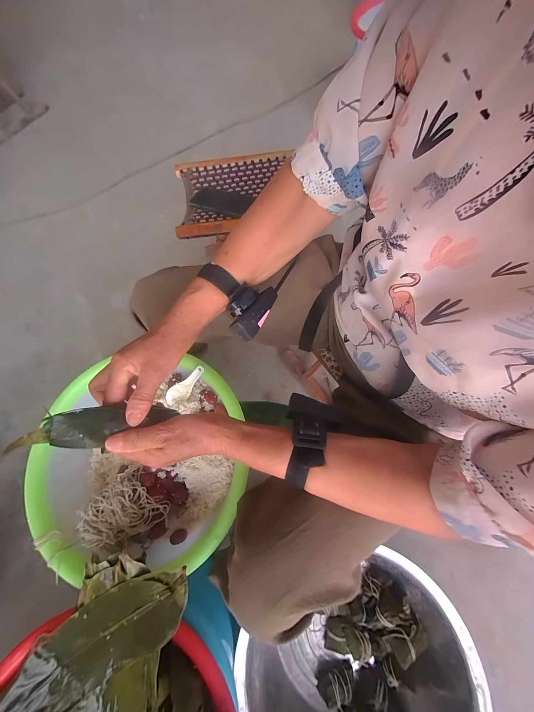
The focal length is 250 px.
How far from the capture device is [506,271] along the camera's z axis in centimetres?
17.5

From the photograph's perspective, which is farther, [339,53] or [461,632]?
[339,53]

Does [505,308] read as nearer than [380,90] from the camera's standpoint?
Yes

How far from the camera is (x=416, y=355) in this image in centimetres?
24.6

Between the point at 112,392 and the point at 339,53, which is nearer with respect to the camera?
the point at 112,392

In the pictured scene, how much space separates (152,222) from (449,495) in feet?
4.370

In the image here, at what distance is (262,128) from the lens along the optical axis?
1.394 metres

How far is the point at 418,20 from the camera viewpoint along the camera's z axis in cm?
15.7

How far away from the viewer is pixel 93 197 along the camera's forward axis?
121.2 centimetres

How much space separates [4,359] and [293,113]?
1.842m

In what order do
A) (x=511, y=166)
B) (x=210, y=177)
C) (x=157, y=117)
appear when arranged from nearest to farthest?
(x=511, y=166) → (x=210, y=177) → (x=157, y=117)

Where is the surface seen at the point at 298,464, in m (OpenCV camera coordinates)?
(0.033, 0.111, 0.259)

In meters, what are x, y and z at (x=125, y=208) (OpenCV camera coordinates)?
(-0.720, -0.752, 1.285)

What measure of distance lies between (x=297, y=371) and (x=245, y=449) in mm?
552

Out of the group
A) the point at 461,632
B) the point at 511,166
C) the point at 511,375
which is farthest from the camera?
the point at 461,632

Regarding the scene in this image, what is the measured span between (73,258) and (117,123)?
1055 millimetres

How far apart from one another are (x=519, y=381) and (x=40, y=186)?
75.28 inches

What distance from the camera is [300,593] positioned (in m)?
0.244

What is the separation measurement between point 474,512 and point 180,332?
312 mm

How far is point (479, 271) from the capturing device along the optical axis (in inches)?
7.43

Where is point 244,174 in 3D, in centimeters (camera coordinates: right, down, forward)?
(-6.2, -49.3, 68.3)

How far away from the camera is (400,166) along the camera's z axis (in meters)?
0.204

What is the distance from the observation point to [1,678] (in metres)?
0.349
